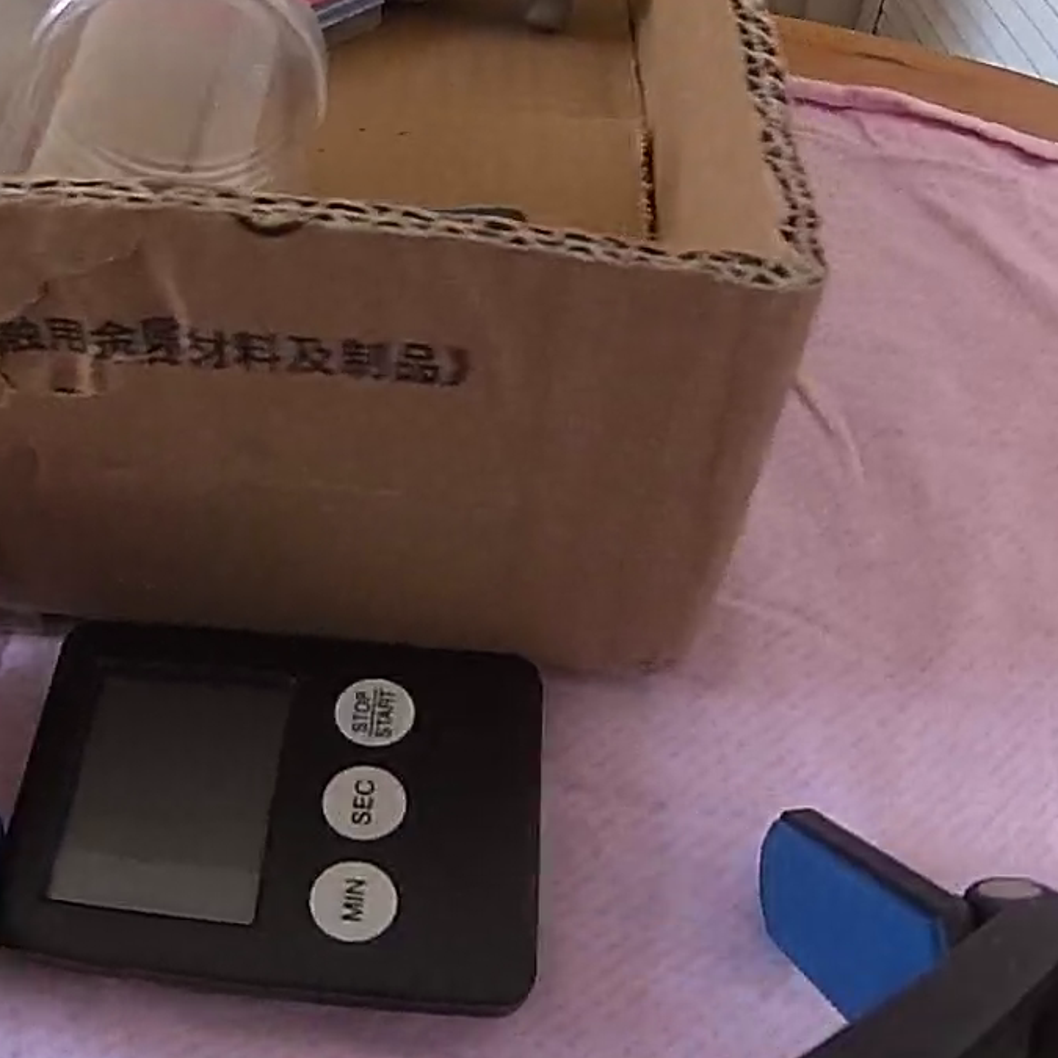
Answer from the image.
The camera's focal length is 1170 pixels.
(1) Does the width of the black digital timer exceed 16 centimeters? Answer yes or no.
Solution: no
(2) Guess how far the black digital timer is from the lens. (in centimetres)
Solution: 14.8
